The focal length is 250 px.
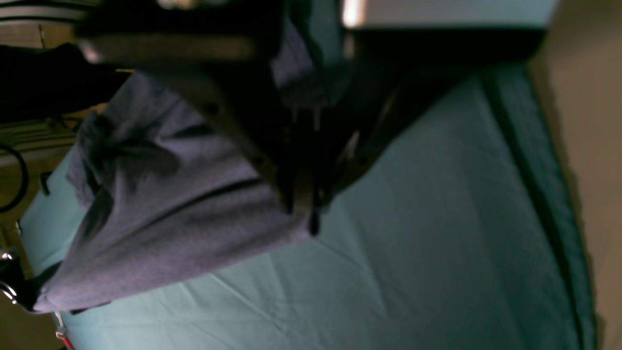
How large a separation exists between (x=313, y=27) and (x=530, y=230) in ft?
0.801

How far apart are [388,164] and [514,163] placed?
0.092m

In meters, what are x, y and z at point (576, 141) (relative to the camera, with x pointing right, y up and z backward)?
(0.185, 0.023, -0.179)

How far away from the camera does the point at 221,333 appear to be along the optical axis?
43.3cm

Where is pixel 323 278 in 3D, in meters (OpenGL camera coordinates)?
(0.015, -0.132, -0.313)

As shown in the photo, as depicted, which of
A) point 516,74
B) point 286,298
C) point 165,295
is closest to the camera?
point 516,74

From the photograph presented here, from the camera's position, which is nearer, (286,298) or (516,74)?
(516,74)

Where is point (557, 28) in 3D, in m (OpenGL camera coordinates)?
(0.169, 0.100, -0.173)

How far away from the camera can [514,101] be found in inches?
7.60

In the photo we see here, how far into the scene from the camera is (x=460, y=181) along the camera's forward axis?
219 mm

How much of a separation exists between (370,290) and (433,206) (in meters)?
0.121

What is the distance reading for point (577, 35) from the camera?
16.7cm

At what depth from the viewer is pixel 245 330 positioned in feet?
1.320

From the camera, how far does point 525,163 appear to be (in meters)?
0.196

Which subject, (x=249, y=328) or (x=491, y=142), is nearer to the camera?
(x=491, y=142)

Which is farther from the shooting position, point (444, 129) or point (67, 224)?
point (67, 224)

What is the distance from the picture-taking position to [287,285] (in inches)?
13.63

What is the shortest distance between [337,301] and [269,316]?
0.124 m

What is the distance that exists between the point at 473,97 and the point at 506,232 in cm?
11.2

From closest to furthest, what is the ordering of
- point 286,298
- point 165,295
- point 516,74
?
point 516,74, point 286,298, point 165,295

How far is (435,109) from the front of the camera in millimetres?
220

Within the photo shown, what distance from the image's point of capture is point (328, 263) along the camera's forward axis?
0.305 m

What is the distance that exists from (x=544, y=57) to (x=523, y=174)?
3.31 inches
